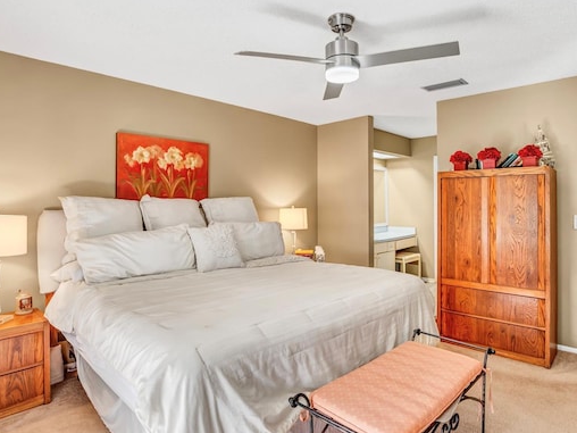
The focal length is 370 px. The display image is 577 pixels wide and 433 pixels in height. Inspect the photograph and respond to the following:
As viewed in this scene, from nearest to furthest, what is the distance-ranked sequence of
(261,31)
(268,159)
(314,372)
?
(314,372)
(261,31)
(268,159)

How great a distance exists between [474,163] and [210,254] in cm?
256

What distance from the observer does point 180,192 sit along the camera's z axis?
3781 millimetres

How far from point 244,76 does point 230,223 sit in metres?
1.30

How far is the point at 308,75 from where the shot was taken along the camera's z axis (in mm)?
3210

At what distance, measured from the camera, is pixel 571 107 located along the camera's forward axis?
3107 mm

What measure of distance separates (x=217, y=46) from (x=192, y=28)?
0.89ft

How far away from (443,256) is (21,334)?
335 centimetres

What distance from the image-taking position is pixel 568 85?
3122 mm

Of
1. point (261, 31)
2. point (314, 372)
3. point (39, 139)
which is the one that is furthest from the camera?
point (39, 139)

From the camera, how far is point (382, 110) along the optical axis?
4.33 m

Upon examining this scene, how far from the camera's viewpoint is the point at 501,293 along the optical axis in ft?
10.0

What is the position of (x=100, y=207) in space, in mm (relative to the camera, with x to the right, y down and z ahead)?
(-1438, -68, 2941)

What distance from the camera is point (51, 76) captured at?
306 cm

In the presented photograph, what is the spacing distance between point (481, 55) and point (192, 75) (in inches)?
93.1

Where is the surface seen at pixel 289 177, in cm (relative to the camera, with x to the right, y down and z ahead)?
(2, -50, 481)

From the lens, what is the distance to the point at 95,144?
10.8 ft

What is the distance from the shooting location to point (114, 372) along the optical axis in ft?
5.92

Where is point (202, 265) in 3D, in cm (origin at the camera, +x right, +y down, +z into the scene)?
(-66, 38, 291)

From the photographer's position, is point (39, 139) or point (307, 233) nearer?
point (39, 139)

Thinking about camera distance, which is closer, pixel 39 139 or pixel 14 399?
pixel 14 399

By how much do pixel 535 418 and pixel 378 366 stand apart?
1.21m
